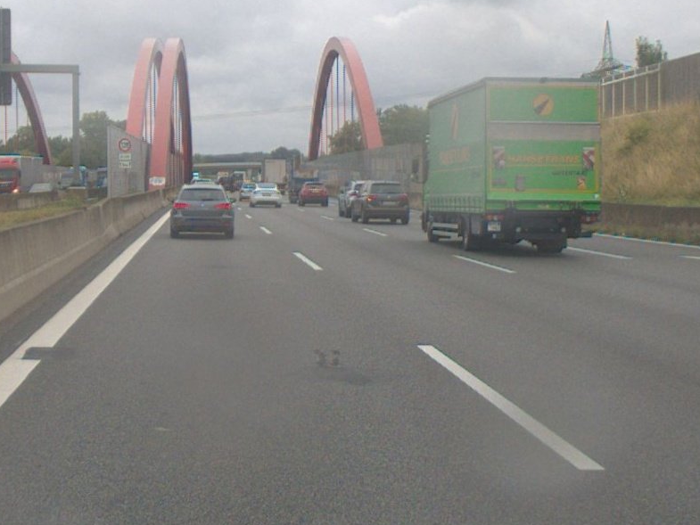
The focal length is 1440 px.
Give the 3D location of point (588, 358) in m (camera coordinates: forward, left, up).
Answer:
(13.23, -2.13, -0.82)

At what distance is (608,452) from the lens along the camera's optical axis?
341 inches

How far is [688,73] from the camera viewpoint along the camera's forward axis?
6892 centimetres

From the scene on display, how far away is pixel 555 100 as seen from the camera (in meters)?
30.9

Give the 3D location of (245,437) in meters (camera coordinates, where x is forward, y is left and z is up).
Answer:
(8.83, 0.64, -1.02)

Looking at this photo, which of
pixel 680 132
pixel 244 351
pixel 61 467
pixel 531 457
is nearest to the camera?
pixel 61 467

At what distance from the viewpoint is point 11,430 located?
29.0 feet

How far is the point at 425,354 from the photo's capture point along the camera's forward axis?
42.9ft

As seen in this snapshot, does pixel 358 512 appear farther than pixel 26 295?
No

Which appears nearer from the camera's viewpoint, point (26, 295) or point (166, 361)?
point (166, 361)

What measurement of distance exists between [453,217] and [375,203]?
18272mm

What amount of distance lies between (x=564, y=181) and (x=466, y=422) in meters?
22.1

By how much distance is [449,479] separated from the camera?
7714 millimetres

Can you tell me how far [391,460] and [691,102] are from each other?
6093cm

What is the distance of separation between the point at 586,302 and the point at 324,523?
43.2ft

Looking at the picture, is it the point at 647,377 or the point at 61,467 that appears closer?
the point at 61,467

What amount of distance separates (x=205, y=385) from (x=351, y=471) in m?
3.26

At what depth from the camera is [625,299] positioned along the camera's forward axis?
20.3 m

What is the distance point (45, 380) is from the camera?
35.7 feet

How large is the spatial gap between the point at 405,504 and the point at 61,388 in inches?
170

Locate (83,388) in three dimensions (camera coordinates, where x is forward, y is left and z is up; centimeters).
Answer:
(1086, 202, -91)

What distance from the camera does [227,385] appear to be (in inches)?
435

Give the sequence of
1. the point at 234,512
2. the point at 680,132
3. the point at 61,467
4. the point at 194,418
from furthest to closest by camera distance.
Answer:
the point at 680,132, the point at 194,418, the point at 61,467, the point at 234,512
